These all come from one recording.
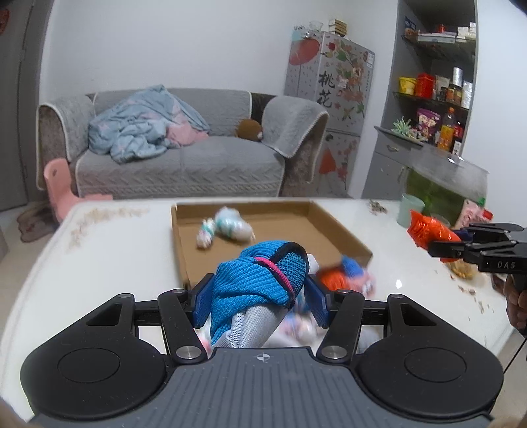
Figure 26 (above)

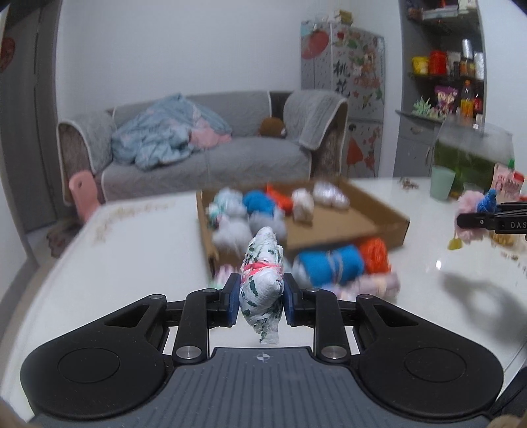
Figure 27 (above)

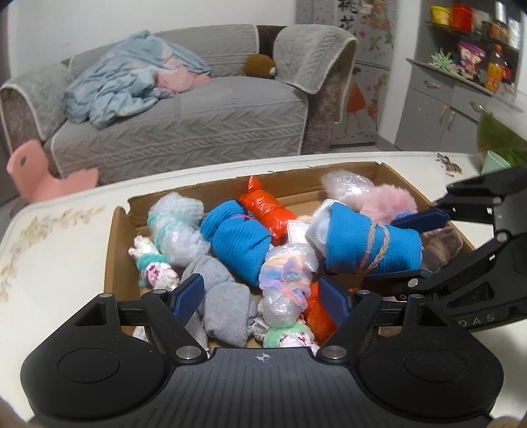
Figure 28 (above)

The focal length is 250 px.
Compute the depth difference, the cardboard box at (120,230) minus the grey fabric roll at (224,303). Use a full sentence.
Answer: Depth-wise, the cardboard box at (120,230) exceeds the grey fabric roll at (224,303) by 3.5 centimetres.
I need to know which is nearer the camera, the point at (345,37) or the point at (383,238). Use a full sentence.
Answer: In this photo, of the point at (345,37) and the point at (383,238), the one closer to the camera is the point at (383,238).
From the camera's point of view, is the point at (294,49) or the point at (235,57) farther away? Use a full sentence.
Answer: Comparing the point at (294,49) and the point at (235,57), the more distant object is the point at (235,57).
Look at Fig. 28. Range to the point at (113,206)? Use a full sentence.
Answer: Along the camera's viewing axis, the point at (113,206) is 28.9 centimetres out.
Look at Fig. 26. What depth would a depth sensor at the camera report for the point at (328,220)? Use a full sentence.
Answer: The z-distance from the camera to the point at (328,220) is 52.4 centimetres.
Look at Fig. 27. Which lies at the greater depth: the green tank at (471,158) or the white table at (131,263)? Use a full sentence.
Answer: Of the green tank at (471,158) and the white table at (131,263), the one with the larger depth is the green tank.
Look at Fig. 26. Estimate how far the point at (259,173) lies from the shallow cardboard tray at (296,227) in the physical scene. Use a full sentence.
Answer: The distance from the shallow cardboard tray at (296,227) to the point at (259,173) is 83.6 centimetres.
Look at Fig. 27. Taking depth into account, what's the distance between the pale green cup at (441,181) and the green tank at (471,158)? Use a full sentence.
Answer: The green tank at (471,158) lies at a distance from the pale green cup at (441,181) of about 12.6 centimetres.
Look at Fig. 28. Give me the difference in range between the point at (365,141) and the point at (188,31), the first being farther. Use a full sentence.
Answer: The distance from the camera to the point at (365,141) exceeds that to the point at (188,31) by 46.2 centimetres.
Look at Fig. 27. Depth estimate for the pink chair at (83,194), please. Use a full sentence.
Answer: Measured from the camera, the pink chair at (83,194) is 91.1 centimetres away.
